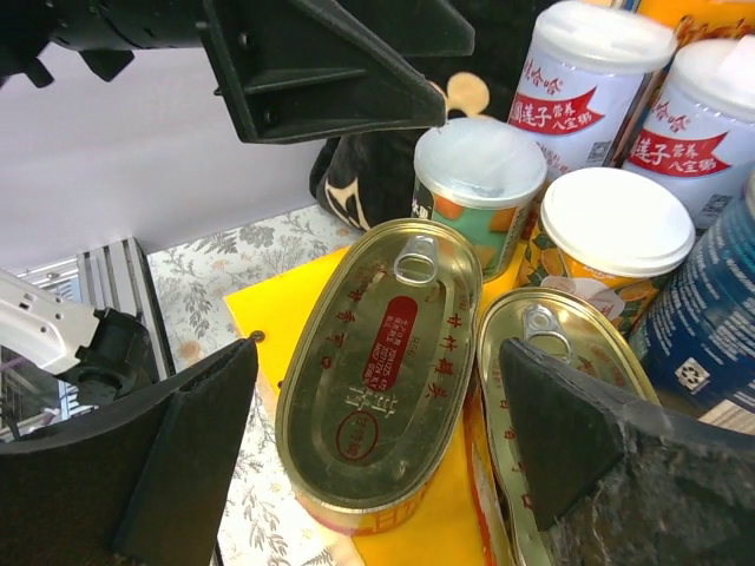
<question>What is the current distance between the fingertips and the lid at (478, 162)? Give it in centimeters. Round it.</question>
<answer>13 centimetres</answer>
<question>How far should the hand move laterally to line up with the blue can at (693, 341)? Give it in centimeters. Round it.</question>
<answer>right 13 centimetres</answer>
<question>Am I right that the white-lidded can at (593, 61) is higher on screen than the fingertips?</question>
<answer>yes</answer>
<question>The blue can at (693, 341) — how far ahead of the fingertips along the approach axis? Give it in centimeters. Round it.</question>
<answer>2 centimetres</answer>
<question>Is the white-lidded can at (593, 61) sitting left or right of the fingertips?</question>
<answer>right</answer>
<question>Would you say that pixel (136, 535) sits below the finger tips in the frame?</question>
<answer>yes</answer>
